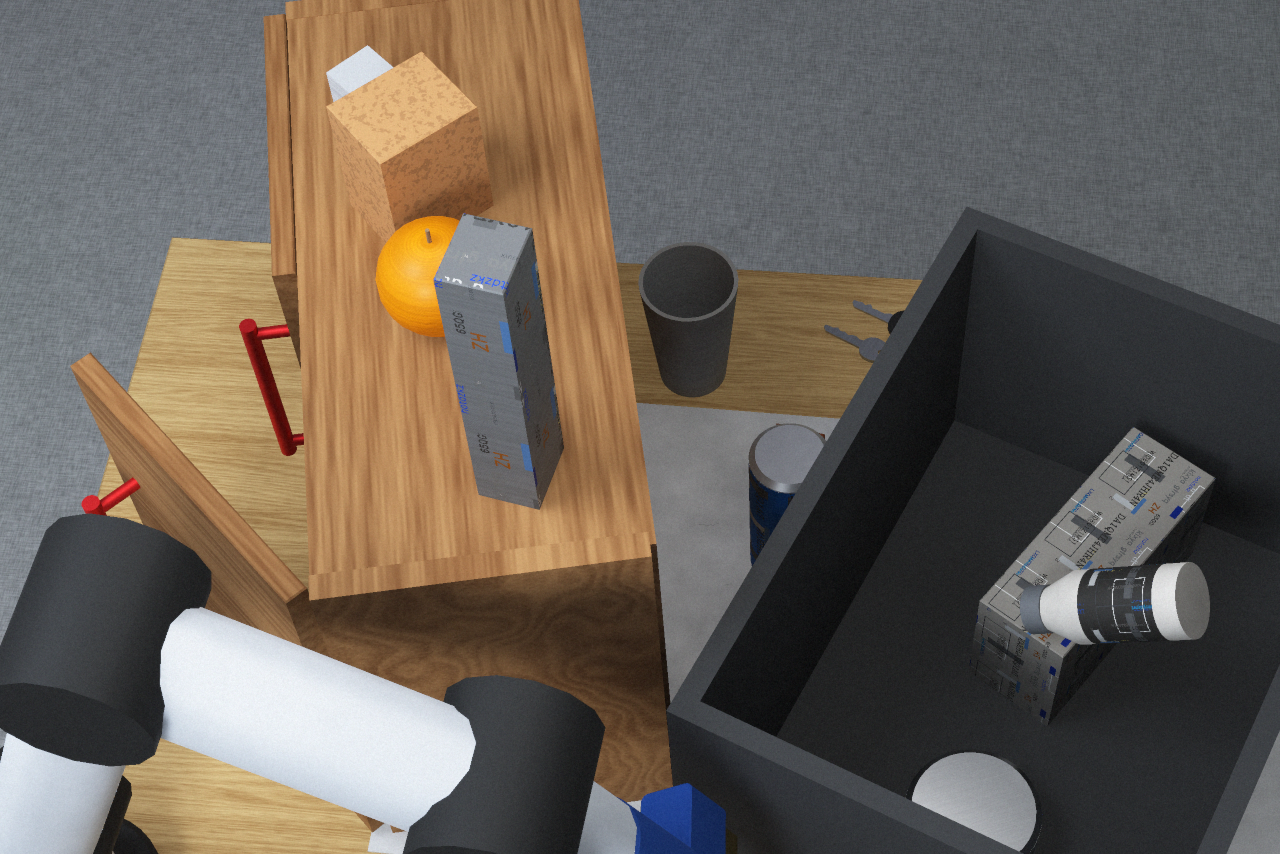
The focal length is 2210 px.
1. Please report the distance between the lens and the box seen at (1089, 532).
141 cm
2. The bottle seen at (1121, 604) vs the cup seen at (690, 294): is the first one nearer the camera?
yes
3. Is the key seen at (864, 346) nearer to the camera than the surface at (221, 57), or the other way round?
the key seen at (864, 346)
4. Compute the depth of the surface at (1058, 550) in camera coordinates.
140 cm
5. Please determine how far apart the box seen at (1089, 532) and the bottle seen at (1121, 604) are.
11 cm
